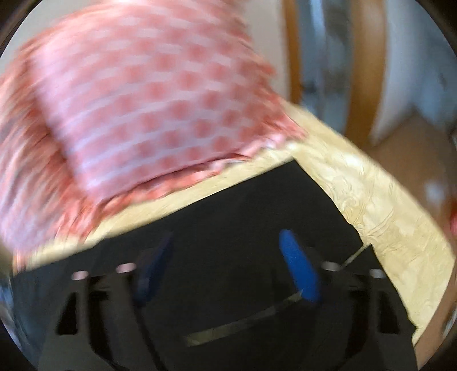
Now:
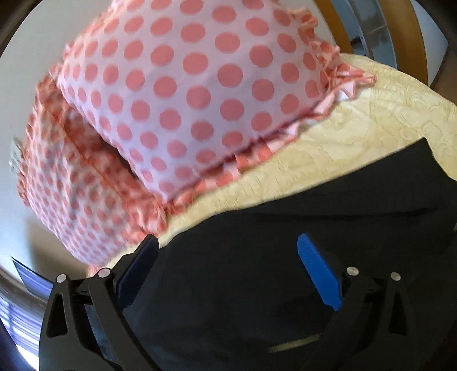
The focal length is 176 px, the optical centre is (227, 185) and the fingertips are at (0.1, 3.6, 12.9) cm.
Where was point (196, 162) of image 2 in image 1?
[133, 175]
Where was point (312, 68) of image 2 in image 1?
[251, 117]
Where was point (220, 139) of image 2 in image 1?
[157, 160]
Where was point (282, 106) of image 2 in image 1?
[215, 144]
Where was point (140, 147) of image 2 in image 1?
[87, 151]
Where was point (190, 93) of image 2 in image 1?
[143, 116]
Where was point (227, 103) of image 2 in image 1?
[171, 132]
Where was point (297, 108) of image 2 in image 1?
[227, 148]
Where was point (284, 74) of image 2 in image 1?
[225, 119]
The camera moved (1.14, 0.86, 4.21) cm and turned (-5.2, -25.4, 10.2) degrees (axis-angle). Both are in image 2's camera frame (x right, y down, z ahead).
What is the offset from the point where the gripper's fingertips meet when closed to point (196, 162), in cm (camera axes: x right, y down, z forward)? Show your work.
Match in image 1: (133, 175)
Lens distortion: too large to triangulate
Depth by eye ~ 24.2 cm
Right of the camera = (x - centre x) * depth / focal length = (196 - 227) * 24.2 / 176 = -4.3 cm
Down from the camera = (y - centre y) * depth / focal length = (162 - 185) * 24.2 / 176 = -3.2 cm
Offset = (right, down, depth) - fingertips = (-4.3, -3.2, 24.2) - (0.1, 3.6, 12.9) = (-4.4, -6.8, 11.3) cm
Is that point where the fingertips would close? no
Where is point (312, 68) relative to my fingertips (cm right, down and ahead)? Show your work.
Match in image 1: (251, 117)
Lens distortion: too large to triangulate
Depth by eye ~ 17.6 cm
Right of the camera ~ 11.3 cm
Down from the camera ~ -15.7 cm
Offset = (right, down, depth) - fingertips = (11.3, -15.7, 17.6) - (0.1, 3.6, 12.9) = (11.2, -19.3, 4.7) cm
Is that point where the fingertips would close? no
